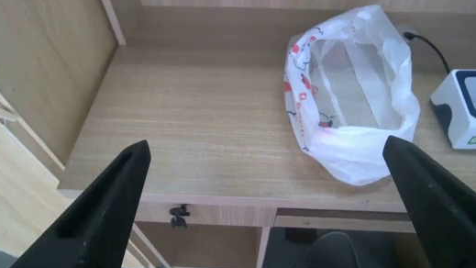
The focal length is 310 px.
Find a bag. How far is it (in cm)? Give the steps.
Pixel: (352, 104)
Endpoints: (287, 108), (410, 88)
Size in pixels = √((410 - 287)² + (108 - 88)²) = 125 px
Real size ≈ 20.8 cm
Depth = focal length · real size / size in pixels = 310 · 20.8 / 125 = 51.6 cm
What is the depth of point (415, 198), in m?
0.106
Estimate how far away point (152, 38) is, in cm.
62.5
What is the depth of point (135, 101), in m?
0.524
